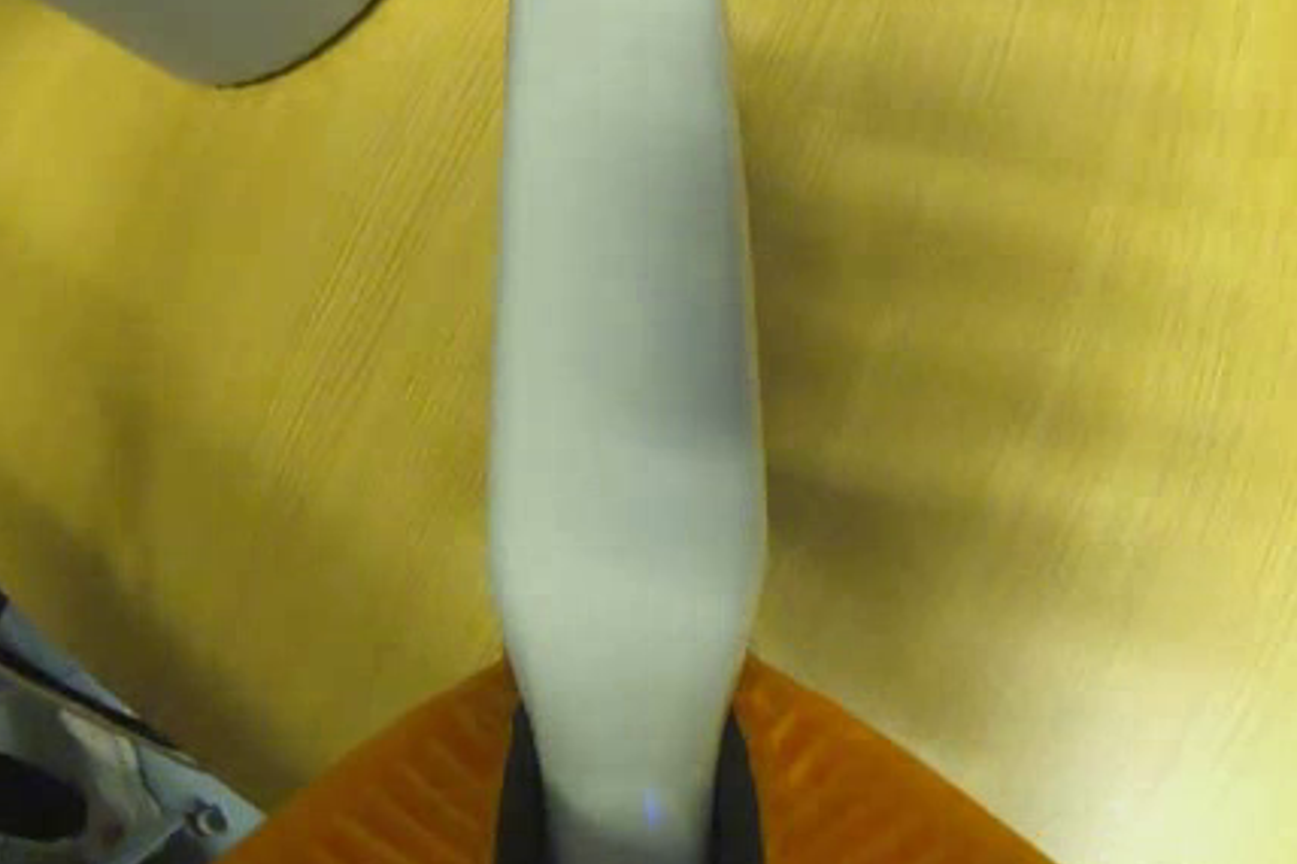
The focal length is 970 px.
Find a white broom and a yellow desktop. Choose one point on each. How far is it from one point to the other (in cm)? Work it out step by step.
White broom: pixel (622, 371), depth ≈ 10.2 cm
Yellow desktop: pixel (1146, 189), depth ≈ 23.9 cm
Offset in the image plane ≈ 15.5 cm
Depth offset = 23.9 - 10.2 = 13.7 cm
Total distance = √(offset in the image plane² + depth offset²) = √(15.5² + 13.7²) = 20.7 cm
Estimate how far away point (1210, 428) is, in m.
0.217
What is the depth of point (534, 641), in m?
0.097
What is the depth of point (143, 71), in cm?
38.5
